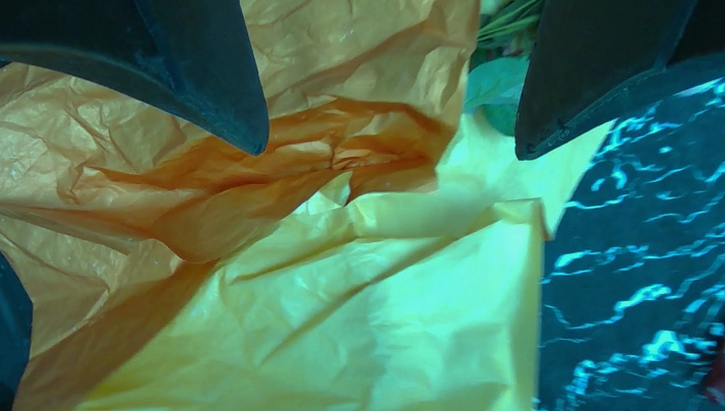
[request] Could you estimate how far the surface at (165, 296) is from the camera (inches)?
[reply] Roughly 10.8 inches
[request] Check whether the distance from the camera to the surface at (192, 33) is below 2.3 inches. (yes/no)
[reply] No
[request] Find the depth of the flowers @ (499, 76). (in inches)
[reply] Roughly 11.5 inches
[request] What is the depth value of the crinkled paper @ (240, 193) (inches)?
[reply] Roughly 10.8 inches
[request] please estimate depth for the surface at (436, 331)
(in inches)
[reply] Roughly 9.2 inches
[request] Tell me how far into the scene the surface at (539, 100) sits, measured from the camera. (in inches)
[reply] Roughly 4.8 inches
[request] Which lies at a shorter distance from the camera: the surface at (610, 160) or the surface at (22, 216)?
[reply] The surface at (22, 216)
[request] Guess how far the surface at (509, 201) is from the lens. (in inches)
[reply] Roughly 10.5 inches
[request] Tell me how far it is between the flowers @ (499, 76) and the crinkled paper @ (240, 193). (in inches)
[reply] Roughly 7.4 inches
